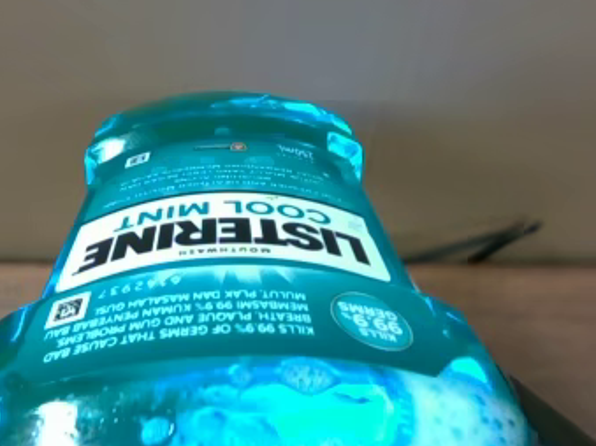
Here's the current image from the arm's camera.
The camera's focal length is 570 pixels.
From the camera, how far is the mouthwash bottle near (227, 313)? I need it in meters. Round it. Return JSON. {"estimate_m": 0.07}
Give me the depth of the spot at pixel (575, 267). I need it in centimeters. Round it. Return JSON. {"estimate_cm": 39}
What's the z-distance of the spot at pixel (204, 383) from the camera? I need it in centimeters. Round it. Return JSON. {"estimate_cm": 6}
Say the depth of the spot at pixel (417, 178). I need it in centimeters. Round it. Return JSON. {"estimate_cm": 32}
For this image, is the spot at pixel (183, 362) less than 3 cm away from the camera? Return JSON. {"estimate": false}
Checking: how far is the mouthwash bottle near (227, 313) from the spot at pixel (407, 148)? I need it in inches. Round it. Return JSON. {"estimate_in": 10}
